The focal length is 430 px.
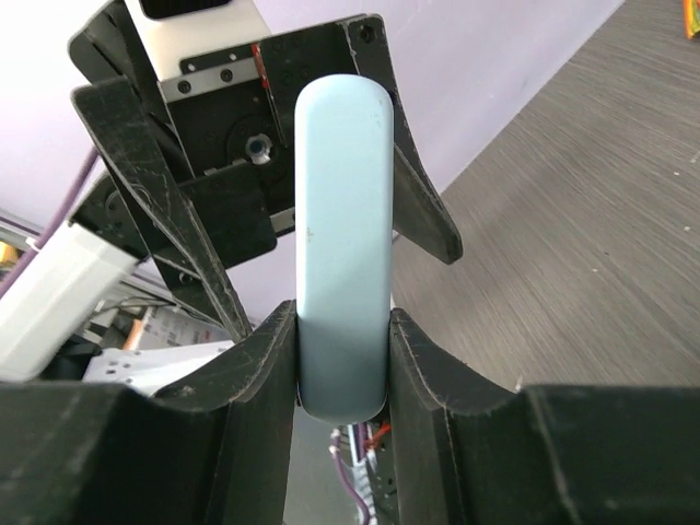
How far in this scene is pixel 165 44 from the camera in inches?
7.46

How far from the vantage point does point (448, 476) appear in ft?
0.198

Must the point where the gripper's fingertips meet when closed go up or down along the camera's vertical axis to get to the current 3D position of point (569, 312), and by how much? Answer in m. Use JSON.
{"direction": "down", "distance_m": 0.026}

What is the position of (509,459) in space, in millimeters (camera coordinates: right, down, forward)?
(17, 21, 45)

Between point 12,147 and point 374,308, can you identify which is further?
point 12,147

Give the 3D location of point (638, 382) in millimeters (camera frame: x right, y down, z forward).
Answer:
(208, 87, 308)

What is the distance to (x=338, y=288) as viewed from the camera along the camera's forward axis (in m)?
0.121

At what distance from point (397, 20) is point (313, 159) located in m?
0.503

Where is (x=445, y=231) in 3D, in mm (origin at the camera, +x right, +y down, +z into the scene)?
(40, -13, 183)

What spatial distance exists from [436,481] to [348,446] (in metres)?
0.500

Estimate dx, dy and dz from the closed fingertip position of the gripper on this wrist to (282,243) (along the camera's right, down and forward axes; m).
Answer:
(-0.114, -0.050, 0.577)

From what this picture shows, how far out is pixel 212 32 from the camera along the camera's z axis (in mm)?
193

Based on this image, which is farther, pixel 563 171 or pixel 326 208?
pixel 563 171

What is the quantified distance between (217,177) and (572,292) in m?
0.324

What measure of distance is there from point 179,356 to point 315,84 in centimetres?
36.7

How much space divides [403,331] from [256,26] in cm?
16.4

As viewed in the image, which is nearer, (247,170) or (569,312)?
(247,170)

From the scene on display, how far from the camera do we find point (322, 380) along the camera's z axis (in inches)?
4.89

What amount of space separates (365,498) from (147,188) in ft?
1.380

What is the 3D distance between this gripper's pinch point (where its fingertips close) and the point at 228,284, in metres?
0.046

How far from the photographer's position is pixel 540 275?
417 mm

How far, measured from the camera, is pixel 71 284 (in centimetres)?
31.3

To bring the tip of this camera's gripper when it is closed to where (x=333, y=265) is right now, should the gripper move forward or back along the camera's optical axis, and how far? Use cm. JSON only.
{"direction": "back", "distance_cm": 2.9}

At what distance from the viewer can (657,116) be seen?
39.2cm

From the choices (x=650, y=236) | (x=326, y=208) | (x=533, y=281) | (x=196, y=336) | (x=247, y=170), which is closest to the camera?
(x=326, y=208)

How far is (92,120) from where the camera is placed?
0.161 m

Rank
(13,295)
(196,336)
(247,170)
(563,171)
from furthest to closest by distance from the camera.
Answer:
1. (196,336)
2. (563,171)
3. (13,295)
4. (247,170)
